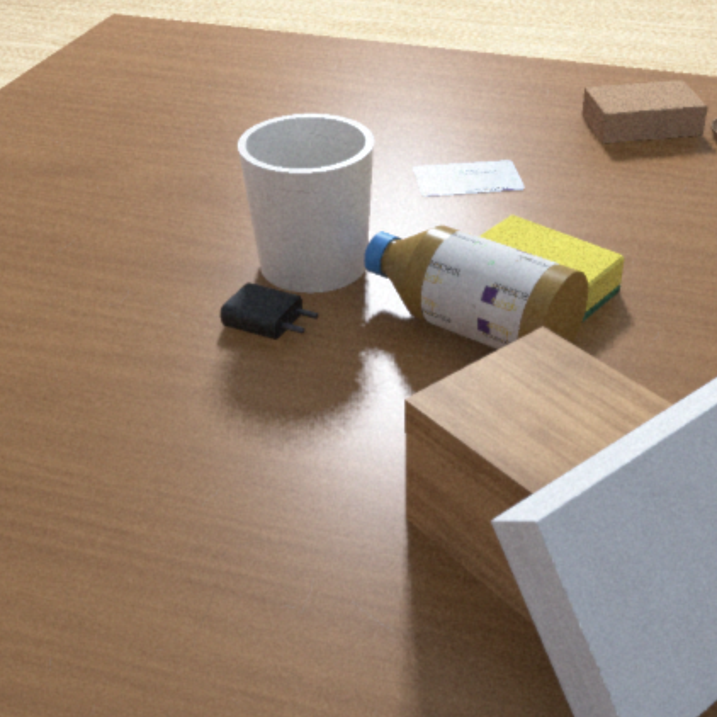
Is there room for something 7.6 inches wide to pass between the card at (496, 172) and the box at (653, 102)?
no
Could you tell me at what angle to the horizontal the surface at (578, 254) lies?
0°
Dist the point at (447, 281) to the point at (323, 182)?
4.2 inches
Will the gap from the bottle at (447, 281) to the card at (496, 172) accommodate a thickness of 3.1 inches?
yes
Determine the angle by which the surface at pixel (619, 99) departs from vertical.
90°
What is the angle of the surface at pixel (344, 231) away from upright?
4°
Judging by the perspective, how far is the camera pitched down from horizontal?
36°
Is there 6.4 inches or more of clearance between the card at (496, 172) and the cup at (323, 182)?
no
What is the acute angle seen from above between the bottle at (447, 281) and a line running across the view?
37°
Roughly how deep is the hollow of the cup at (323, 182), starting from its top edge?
3.6 inches
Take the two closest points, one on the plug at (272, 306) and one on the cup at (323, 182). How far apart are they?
0.8 inches
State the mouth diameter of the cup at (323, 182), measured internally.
3.3 inches
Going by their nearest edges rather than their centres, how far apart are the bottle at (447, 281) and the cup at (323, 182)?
0.7 inches
